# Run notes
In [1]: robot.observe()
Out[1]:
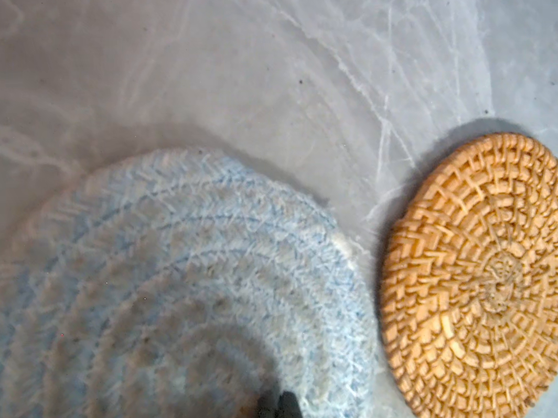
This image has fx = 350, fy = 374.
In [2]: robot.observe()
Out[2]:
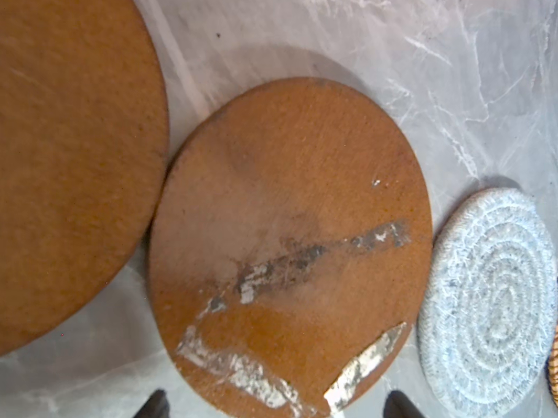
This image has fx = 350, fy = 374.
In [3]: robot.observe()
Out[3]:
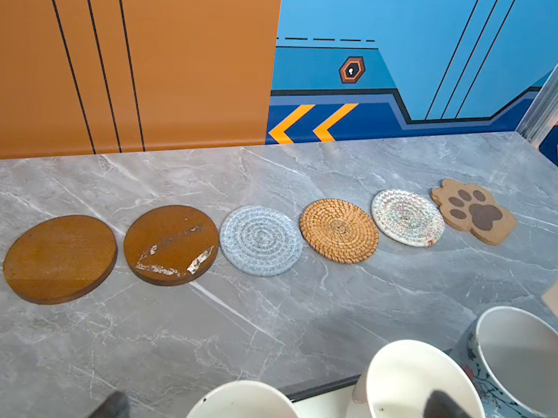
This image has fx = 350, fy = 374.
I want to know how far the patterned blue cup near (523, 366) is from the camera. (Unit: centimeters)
30.4 cm
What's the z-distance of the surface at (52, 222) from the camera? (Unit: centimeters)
41.6 cm
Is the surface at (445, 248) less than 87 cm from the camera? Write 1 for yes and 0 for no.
1
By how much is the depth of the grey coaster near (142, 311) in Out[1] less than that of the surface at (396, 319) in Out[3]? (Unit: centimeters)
31.8 cm
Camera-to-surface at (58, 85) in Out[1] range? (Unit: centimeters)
7.8 cm
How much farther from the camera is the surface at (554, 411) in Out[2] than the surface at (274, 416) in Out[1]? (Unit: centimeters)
13.3 cm
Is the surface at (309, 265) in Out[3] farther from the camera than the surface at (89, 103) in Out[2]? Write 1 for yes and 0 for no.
1
